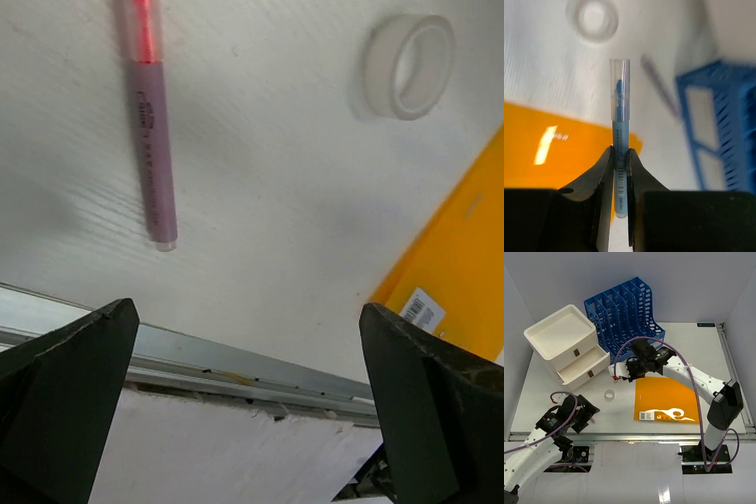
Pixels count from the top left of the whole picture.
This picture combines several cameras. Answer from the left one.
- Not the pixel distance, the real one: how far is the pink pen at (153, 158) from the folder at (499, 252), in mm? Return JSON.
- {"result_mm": 368}
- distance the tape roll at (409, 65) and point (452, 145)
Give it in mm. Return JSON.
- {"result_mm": 82}
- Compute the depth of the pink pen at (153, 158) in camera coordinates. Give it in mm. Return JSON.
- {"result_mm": 170}
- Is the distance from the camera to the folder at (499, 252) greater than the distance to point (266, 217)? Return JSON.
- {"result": true}
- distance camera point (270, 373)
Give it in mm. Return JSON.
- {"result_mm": 314}
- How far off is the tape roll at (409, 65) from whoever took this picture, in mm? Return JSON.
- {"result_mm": 229}
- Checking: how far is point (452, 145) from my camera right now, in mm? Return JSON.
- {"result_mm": 285}
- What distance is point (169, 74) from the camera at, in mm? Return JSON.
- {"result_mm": 165}
